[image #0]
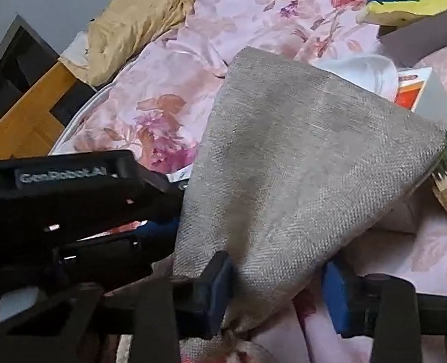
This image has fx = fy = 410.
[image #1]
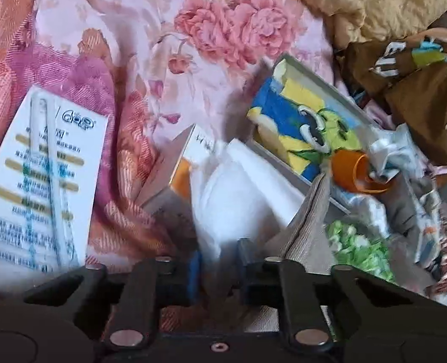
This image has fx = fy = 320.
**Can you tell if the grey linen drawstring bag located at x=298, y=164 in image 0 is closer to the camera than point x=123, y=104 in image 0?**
yes

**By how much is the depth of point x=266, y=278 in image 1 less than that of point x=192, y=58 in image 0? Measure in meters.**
0.428

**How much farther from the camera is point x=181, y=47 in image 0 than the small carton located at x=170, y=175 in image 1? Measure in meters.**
0.376

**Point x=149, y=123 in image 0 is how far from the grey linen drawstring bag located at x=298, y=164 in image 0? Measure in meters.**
0.268

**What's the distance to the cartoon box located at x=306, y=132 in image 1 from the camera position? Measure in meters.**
0.432

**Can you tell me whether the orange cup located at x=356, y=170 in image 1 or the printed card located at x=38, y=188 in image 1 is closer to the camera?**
printed card

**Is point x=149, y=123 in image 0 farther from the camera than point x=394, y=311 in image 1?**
yes

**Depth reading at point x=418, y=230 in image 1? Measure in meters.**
0.321

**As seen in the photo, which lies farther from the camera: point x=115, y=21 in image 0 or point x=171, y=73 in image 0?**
point x=115, y=21 in image 0

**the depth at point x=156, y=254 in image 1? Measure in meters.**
0.163

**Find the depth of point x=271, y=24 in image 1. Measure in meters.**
0.520

